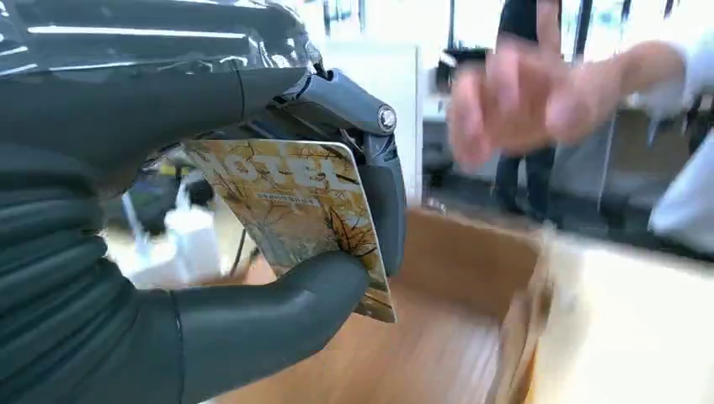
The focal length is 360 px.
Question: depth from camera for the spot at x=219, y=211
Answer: The depth of the spot at x=219, y=211 is 62.2 centimeters.

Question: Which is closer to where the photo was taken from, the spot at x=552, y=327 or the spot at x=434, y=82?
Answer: In the comparison between the spot at x=552, y=327 and the spot at x=434, y=82, the closer to the camera is the spot at x=552, y=327.

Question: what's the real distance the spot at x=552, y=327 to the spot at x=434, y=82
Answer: The estimated distance from the spot at x=434, y=82 to the spot at x=552, y=327 is 285.2 centimeters.

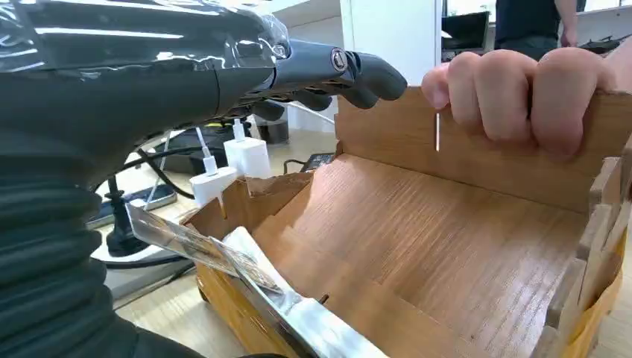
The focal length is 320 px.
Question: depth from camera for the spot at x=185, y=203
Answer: The depth of the spot at x=185, y=203 is 43.7 centimeters.

